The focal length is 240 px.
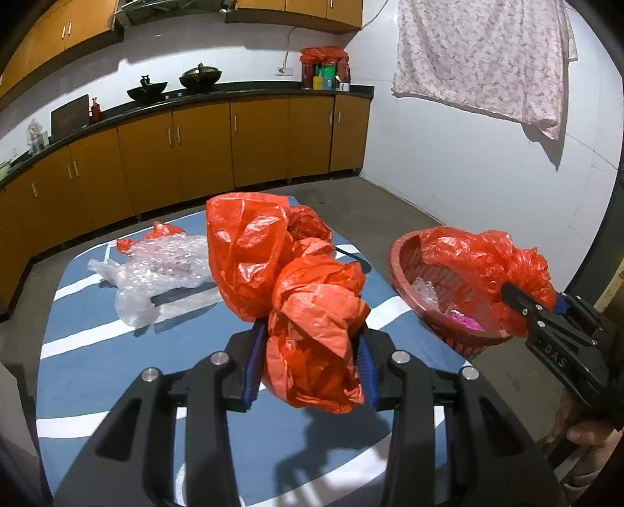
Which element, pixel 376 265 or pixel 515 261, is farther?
pixel 376 265

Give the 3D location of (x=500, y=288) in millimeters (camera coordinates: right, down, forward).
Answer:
(162, 29, 155)

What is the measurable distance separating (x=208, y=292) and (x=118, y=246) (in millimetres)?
167

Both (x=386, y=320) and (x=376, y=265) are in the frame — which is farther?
(x=376, y=265)

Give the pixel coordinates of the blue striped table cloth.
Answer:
[97, 351]

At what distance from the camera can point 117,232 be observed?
1.266 meters

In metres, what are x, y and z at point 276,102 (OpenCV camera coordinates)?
(-0.235, -1.040, 1.381)

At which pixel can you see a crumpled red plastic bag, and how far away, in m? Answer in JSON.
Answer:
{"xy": [312, 304], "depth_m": 0.090}

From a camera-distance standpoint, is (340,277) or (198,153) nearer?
(340,277)

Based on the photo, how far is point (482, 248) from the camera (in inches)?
6.68

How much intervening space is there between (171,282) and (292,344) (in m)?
0.209

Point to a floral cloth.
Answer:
[479,59]

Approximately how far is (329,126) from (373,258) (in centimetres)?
113.6

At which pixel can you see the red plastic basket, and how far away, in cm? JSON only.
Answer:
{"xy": [397, 265], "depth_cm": 35.5}

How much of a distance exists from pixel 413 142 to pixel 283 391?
5.978 feet

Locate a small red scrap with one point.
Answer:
(159, 233)

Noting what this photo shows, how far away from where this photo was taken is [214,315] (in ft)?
0.903

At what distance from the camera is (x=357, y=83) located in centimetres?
173.3

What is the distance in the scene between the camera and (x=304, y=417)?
18.8 centimetres

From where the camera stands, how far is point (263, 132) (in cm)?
147.6

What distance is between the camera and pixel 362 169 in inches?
81.76

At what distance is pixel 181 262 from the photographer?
0.827 feet
